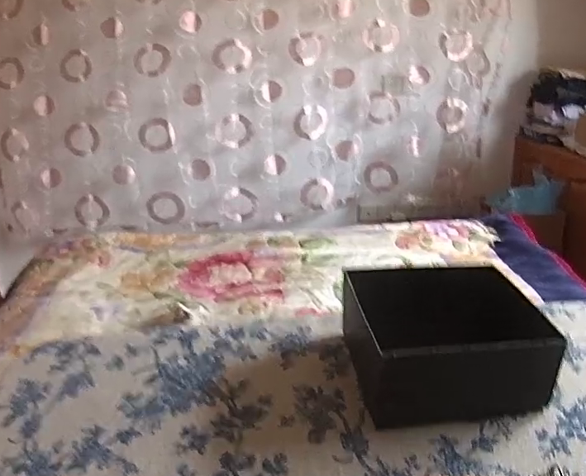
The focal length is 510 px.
Question: What's the camera's distance to the surface at (230,17)? Give it in m. Answer in JSON.
Answer: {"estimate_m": 1.96}

Question: How far away does the surface at (262,204) sit from the point where this was shot? Give it in m. Answer in JSON.
Answer: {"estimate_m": 2.23}

Question: What is the depth value of the surface at (383,260)? Give it in m. Answer in JSON.
Answer: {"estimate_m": 1.32}

Question: i need the depth for the surface at (344,134)
Give it in m. Answer in JSON.
Answer: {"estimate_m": 2.17}

Question: Is the surface at (556,188) or is the surface at (235,278) the farther one from the camera? Answer in JSON.
Answer: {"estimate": "surface at (556,188)"}

Question: Checking: how far is the surface at (149,163) from my camera right now? Give it in m. Answer in JSON.
Answer: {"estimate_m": 2.10}

